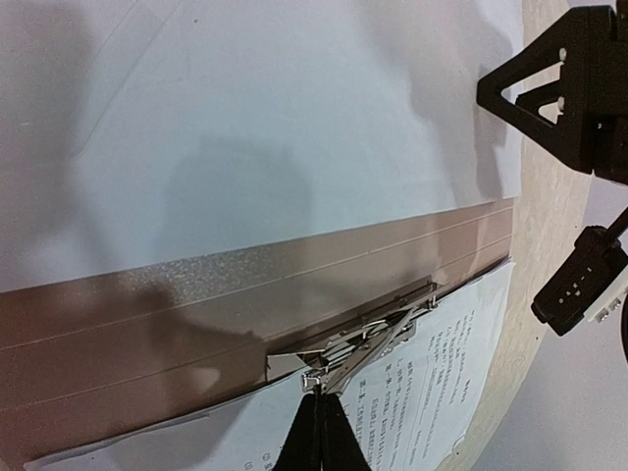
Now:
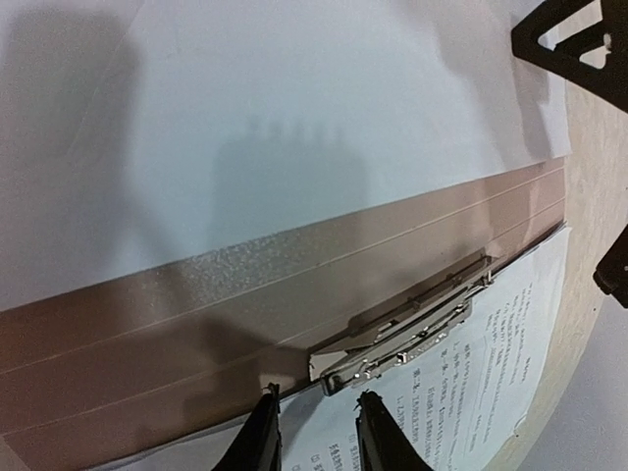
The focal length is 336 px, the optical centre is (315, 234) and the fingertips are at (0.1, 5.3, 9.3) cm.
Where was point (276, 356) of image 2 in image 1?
[236, 356]
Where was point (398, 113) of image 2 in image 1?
[366, 150]
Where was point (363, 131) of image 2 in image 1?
[333, 165]
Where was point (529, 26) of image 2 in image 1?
[495, 79]
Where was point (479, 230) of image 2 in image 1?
[428, 258]
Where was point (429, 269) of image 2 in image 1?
[379, 290]
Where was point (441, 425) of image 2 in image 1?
[382, 436]
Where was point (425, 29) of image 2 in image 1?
[400, 76]
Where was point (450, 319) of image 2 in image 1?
[395, 336]
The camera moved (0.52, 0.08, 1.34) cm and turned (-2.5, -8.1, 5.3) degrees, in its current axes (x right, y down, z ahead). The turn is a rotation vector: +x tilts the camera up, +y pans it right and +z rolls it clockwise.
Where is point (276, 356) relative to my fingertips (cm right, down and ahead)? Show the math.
Same point in image 1: (236, 356)
Lens distortion: small
Without the rotation = (236, 356) rotated by (2.5, 8.1, -5.3) degrees = (296, 342)
Parallax in x = 296 - 276 = 20 px
Pixels from centre = 296 - 315 = -19 px
Depth = (focal length * move right - pixels from centre * move ahead) / parallax = (336 * 0.52 - (-19) * 1.34) / 20 = (174.72 - (-25.46)) / 20 = 200.18 / 20 = 10.0 cm
Right of the camera ≈ -1.2 cm
Down from the camera ≈ 3.8 cm
From the fingertips = (right, down, depth) - fingertips = (-1.2, 3.8, 10.0) - (0.1, 5.3, 9.3) = (-1.3, -1.5, 0.7) cm
Would the fingertips close on that exact spot? maybe
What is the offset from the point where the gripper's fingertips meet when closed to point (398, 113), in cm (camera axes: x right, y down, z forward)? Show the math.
Same point in image 1: (366, 150)
Lens distortion: too large to triangulate
Depth ≈ 9.9 cm
Right of the camera ≈ 2.6 cm
Down from the camera ≈ -3.8 cm
From the fingertips = (right, down, depth) - fingertips = (2.6, -3.8, 9.9) - (0.1, 5.3, 9.3) = (2.5, -9.1, 0.6) cm
Would the fingertips close on that exact spot? no
